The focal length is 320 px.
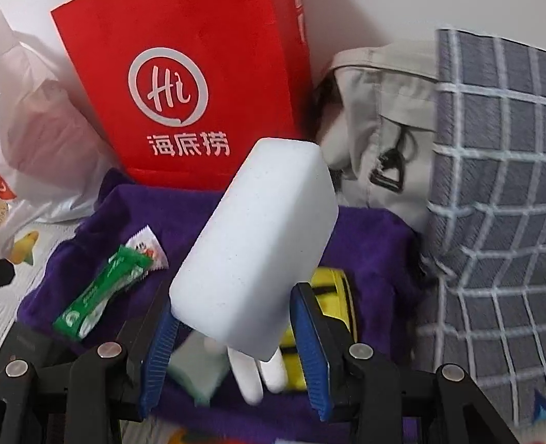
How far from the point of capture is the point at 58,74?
37.7 centimetres

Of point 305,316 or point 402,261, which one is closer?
point 305,316

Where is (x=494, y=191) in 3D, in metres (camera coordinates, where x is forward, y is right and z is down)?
(0.192, 0.164, -0.020)

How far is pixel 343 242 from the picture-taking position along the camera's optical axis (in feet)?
0.966

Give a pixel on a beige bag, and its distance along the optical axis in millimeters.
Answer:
(378, 132), 269 millimeters

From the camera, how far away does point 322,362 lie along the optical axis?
0.074 m

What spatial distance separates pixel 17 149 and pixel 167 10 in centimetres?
23.8

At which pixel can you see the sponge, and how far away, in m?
(254, 246), 0.104 m

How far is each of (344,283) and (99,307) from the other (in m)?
0.230

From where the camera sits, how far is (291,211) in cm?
11.1

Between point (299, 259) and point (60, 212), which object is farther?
point (60, 212)

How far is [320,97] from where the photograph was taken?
32.0cm

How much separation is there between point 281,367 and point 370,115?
0.215 metres

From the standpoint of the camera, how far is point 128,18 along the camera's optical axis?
216 millimetres

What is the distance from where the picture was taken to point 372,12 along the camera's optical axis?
0.275 meters

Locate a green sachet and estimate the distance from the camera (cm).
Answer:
(100, 297), 28.1 cm

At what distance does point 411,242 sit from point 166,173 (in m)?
0.272

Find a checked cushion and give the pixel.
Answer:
(528,199)

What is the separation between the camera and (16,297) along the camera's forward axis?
30.7 cm

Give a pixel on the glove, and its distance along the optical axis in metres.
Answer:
(254,369), 0.200 metres

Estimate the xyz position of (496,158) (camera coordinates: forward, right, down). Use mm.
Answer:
(181, 159, -41)

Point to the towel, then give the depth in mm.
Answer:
[373,240], 273 mm

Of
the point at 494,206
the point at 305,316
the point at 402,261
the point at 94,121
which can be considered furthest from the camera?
the point at 94,121
